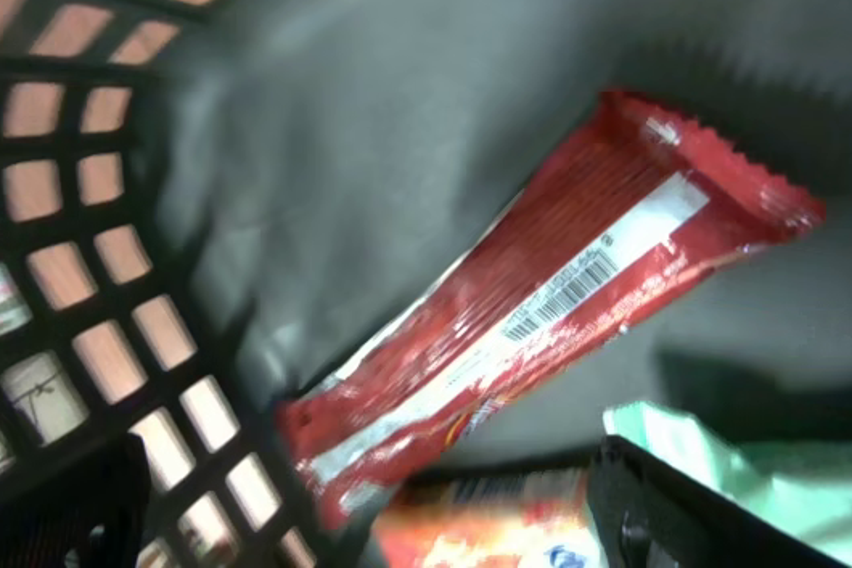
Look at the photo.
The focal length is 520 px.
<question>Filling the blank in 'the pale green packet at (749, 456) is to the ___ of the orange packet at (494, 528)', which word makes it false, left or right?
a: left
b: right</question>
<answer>a: left</answer>
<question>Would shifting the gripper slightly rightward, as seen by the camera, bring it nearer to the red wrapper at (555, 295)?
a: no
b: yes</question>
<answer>b: yes</answer>
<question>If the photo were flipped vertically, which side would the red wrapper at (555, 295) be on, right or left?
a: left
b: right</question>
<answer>b: right</answer>
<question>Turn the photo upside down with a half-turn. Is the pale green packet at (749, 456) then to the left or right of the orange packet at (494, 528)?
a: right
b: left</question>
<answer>b: left</answer>
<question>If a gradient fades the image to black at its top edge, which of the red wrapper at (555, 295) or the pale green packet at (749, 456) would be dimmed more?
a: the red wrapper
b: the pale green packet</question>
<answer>a: the red wrapper</answer>
